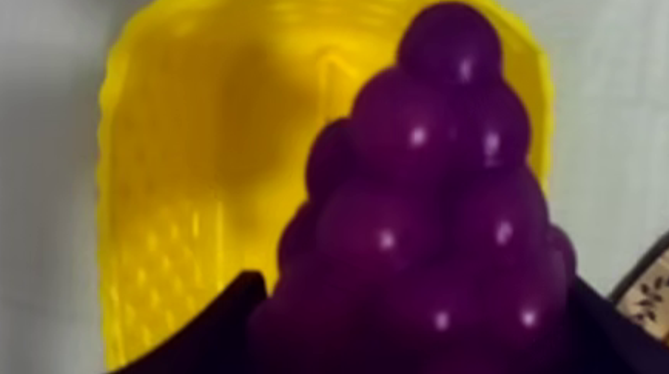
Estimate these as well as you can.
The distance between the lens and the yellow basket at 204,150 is 34.6 centimeters.
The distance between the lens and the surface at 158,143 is 29.5 centimeters.
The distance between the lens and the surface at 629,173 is 34.7 centimeters.
